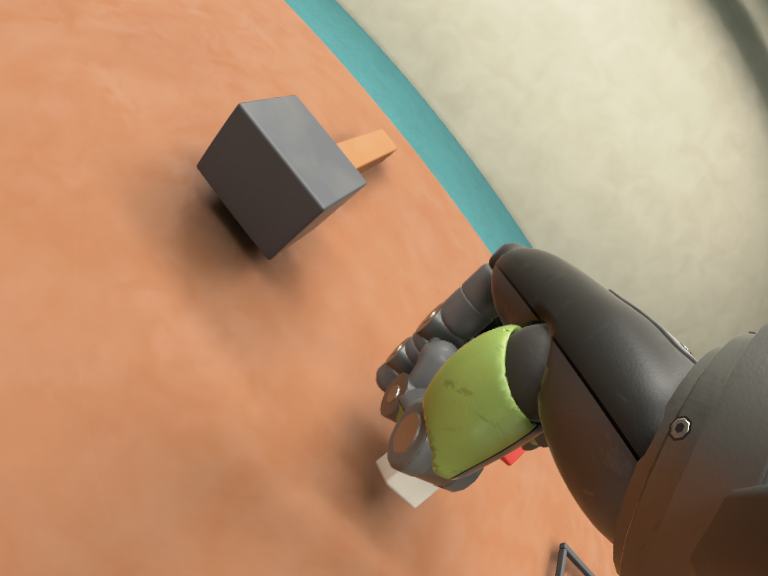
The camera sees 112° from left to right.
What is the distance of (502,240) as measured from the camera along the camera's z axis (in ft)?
11.705

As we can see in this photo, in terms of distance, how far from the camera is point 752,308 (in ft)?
11.256

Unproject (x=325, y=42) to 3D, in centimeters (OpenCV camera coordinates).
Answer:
(-48.6, -204.1, 280.7)

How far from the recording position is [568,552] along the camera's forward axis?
1.086ft

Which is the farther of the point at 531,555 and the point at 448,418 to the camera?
the point at 531,555

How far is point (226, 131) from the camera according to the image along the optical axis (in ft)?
0.622

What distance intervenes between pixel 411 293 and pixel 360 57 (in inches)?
140.54

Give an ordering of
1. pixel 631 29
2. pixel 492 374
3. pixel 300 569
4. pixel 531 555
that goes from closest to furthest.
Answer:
pixel 492 374, pixel 300 569, pixel 531 555, pixel 631 29

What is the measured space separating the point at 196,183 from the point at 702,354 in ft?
19.182

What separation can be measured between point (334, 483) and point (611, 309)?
0.189m

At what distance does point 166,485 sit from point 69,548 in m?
0.056

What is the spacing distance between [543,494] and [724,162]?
460.3 cm

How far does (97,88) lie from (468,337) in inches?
10.96

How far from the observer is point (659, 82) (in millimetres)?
2910

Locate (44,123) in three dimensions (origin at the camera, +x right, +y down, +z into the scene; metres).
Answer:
(-0.201, -0.097, 0.157)

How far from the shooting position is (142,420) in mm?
149

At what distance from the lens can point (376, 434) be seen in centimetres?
25.0

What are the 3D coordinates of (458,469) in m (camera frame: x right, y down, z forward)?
(0.020, 0.049, 0.097)

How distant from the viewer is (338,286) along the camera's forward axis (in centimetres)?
28.9

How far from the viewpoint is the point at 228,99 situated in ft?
0.947

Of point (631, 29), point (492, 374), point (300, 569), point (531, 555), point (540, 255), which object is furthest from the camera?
point (631, 29)

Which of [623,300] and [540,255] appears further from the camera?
[540,255]

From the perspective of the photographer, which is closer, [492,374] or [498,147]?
[492,374]
